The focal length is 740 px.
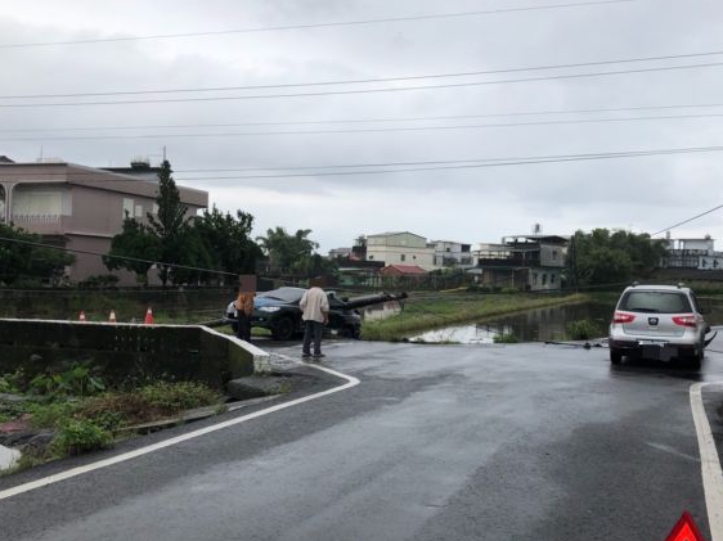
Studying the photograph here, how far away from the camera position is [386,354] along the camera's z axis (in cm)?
1645

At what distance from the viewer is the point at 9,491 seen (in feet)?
19.8

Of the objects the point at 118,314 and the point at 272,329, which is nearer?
the point at 272,329

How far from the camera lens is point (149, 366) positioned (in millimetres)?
13797

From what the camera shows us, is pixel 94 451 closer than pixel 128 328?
Yes

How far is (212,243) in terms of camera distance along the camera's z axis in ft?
145

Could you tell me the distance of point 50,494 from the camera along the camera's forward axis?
5915 millimetres

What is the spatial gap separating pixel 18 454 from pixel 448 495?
5.96m

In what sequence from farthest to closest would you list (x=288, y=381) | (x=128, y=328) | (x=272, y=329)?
1. (x=272, y=329)
2. (x=128, y=328)
3. (x=288, y=381)

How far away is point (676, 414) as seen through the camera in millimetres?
9382

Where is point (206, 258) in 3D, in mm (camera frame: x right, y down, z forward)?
(-8227, -611, 40163)

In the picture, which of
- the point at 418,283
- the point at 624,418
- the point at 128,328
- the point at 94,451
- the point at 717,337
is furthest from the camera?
the point at 418,283

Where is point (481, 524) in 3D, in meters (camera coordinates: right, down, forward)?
(0.83, 1.76, 5.10)

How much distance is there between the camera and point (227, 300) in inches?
1346

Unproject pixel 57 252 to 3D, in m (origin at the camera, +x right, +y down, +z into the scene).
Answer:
(-13.65, -0.81, 34.31)

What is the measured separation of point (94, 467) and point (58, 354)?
30.7 ft

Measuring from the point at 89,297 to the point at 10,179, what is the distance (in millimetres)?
12905

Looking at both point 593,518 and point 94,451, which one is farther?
point 94,451

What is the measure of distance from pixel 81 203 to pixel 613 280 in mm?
50862

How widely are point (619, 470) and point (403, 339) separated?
726 inches

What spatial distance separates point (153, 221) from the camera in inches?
1473

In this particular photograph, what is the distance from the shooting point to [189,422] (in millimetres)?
9093

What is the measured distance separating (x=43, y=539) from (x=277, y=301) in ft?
53.6
